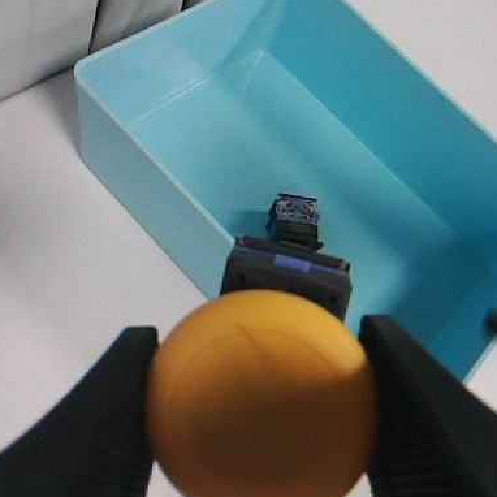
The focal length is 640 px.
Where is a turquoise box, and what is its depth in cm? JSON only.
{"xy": [263, 94], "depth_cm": 59.0}
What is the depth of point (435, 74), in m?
0.680
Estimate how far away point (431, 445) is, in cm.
8.1
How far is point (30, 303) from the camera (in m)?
0.441
